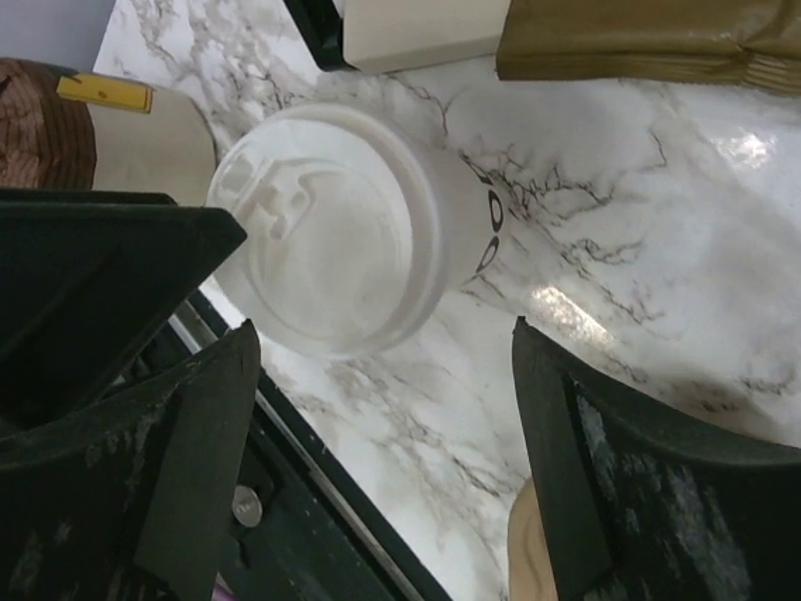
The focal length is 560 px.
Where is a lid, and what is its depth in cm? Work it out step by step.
Pixel: (320, 270)
Endpoints: (310, 120), (310, 351)
Apparent size = 351 - 120 = 231 px
Real size ≈ 7.6 cm
Depth = focal length · real size / apparent size = 560 · 7.6 / 231 = 18.4 cm
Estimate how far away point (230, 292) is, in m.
0.198
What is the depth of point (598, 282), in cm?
25.4
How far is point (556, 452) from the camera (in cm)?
10.8
